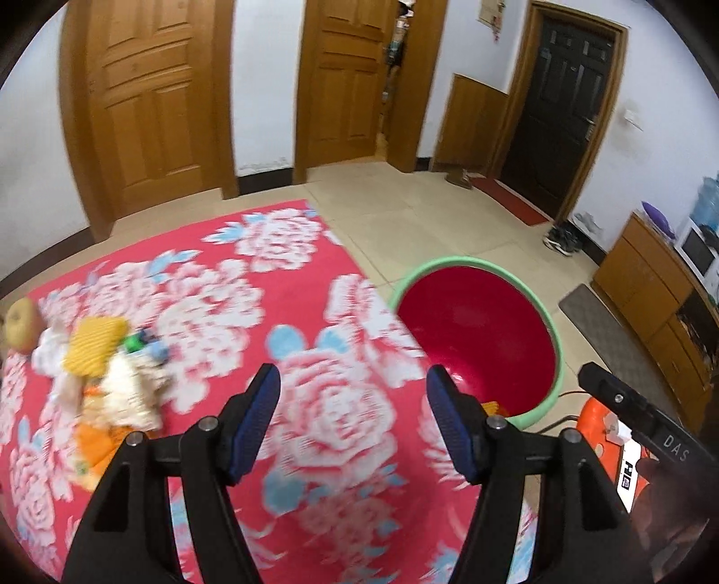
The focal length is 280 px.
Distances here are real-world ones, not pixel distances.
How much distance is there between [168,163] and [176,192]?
213 millimetres

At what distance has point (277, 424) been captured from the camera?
185 mm

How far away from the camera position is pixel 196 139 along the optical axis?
4.044 ft

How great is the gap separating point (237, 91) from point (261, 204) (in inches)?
26.51

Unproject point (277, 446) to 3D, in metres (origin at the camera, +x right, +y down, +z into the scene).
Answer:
(-0.057, 0.108, 0.173)

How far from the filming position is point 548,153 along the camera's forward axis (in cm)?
173.2

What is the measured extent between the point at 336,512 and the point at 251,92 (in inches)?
63.42

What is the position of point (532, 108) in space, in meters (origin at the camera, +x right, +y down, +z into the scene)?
(1.584, -1.704, 1.674)

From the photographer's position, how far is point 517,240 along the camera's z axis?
1.535 m

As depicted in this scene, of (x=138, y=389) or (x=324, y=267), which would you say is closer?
(x=138, y=389)

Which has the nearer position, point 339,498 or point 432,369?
point 432,369

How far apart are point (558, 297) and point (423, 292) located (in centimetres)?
129.3

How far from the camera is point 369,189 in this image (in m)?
1.685

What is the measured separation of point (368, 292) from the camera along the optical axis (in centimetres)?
28.9

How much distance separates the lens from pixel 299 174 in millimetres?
1596

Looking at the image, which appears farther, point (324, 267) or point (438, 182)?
point (438, 182)

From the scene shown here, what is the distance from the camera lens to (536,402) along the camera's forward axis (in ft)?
0.897

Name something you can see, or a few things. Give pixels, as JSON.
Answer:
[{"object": "apple", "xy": [20, 326]}]
